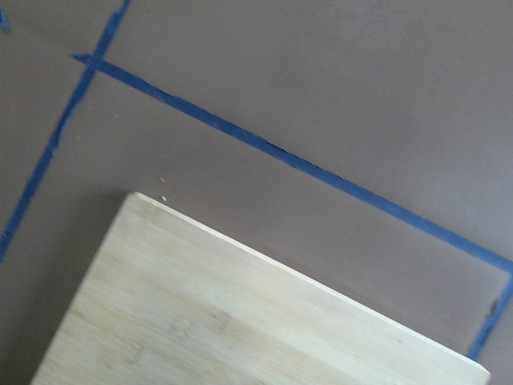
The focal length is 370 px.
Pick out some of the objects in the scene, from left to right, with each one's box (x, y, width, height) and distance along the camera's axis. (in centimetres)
blue tape strip: [0, 0, 131, 262]; 31.3 cm
blue tape strip: [0, 10, 10, 23]; 31.1 cm
light wooden board: [32, 193, 457, 192]; 29.5 cm
blue tape strip: [99, 61, 414, 211]; 31.7 cm
blue tape strip: [467, 275, 46, 85]; 32.1 cm

